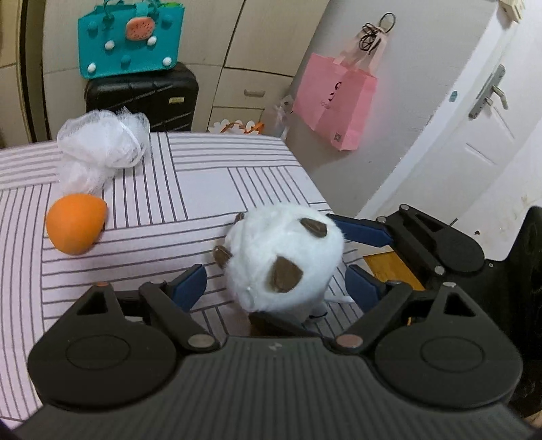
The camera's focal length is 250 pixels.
Verify: the desk seen at 203,183 has smaller depth from the camera than the orange egg-shaped sponge seen at 76,227. -> no
Verify: the spot at 475,203 has smaller depth from the camera than the spot at 460,156. -> no
Verify: the spot at 118,127 has smaller depth from the camera than the spot at 249,151. -> yes
Verify: the spot at 378,228 has smaller depth from the camera than the spot at 137,334. -> no
